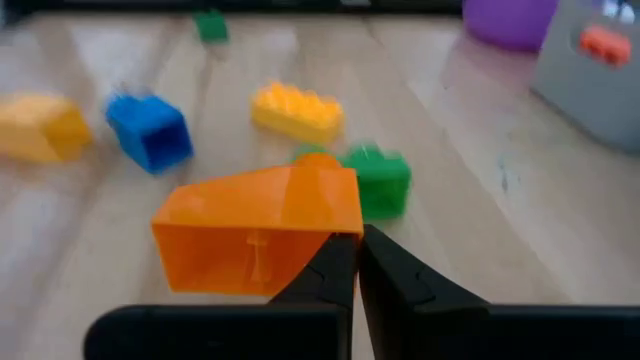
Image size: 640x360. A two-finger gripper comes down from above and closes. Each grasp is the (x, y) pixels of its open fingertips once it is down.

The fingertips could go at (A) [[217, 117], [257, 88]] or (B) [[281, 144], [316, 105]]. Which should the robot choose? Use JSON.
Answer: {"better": "B", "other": "misses"}

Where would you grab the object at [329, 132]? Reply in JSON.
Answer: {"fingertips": [[238, 117], [355, 123]]}

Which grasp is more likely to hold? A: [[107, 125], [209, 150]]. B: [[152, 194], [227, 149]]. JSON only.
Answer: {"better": "A", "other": "misses"}

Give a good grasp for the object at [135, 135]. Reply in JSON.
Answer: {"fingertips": [[117, 165], [193, 128]]}

